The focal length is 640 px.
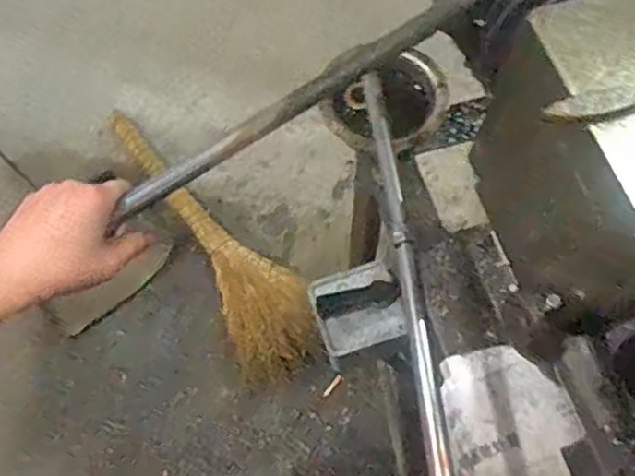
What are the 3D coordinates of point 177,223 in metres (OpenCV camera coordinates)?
(-0.310, -0.032, 1.427)

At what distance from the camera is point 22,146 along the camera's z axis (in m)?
1.552

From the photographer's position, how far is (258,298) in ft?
4.501

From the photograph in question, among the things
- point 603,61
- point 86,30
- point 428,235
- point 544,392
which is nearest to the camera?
point 603,61

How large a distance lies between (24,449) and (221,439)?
0.421m

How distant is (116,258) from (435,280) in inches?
13.35

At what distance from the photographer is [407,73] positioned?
0.716 metres

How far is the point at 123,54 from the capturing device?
1580mm

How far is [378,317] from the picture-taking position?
704 millimetres

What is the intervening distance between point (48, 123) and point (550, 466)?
1418mm

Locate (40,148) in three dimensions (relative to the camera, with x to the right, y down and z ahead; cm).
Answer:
(-68.5, -22.2, 158.9)

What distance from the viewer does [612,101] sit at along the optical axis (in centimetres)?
38.4

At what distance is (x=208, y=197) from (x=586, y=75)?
48.23 inches

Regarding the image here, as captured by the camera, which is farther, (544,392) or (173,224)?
(173,224)

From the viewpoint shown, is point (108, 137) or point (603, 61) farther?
point (108, 137)

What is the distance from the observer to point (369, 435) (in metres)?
1.303

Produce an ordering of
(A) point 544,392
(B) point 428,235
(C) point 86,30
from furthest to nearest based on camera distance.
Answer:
1. (C) point 86,30
2. (B) point 428,235
3. (A) point 544,392

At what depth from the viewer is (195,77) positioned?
172.3 centimetres

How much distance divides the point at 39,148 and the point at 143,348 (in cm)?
58.4

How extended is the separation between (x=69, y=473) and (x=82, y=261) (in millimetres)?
1050

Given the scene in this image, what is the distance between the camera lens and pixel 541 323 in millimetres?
520

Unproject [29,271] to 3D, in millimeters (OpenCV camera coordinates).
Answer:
(-187, 22, 416)

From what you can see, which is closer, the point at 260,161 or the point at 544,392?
the point at 544,392
